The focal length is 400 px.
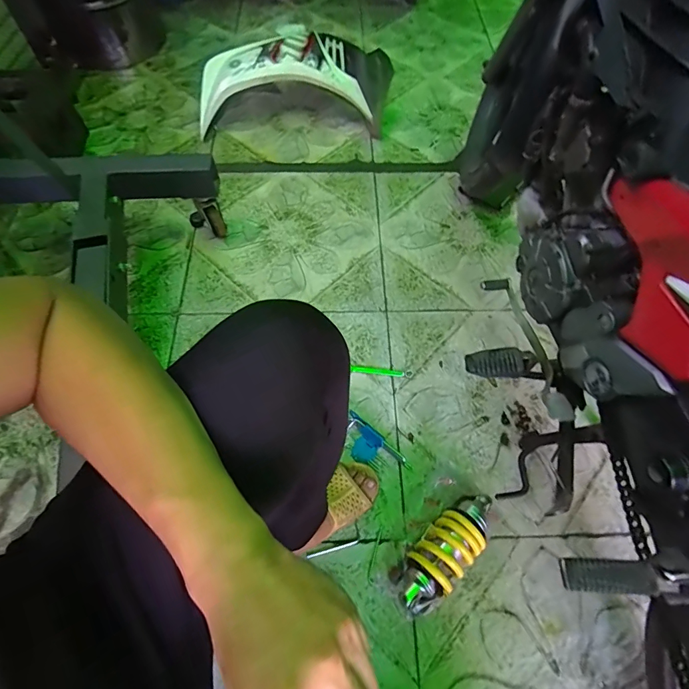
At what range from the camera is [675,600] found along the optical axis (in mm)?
389

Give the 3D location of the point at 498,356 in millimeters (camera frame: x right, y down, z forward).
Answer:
(233, 19, 602)

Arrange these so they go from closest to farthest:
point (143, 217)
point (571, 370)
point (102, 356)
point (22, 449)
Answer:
1. point (102, 356)
2. point (571, 370)
3. point (22, 449)
4. point (143, 217)

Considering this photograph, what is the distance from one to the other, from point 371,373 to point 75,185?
815 mm

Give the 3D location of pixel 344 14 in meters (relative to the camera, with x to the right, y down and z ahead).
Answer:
(0.001, -1.253, 1.509)

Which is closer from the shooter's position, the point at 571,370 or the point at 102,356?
the point at 102,356

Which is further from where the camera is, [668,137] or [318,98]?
[318,98]

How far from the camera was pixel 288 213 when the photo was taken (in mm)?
1109

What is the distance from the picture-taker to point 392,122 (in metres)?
1.31

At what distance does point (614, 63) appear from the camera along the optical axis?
1.480 ft

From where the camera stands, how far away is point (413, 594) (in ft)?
2.02

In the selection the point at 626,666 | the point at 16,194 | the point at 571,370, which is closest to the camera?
the point at 571,370

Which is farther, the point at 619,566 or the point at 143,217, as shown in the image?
the point at 143,217

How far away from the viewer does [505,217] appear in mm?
1134

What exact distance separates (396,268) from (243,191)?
0.51m

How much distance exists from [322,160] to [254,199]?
25.5cm

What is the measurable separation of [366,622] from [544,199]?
2.610 feet

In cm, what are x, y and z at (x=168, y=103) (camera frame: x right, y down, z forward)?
(-60.3, -82.7, 136.1)

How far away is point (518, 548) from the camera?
735mm

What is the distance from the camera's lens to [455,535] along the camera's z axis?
67.0 centimetres

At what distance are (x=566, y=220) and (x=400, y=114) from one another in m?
0.91

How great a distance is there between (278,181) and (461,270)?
0.59m

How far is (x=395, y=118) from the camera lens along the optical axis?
4.327 ft
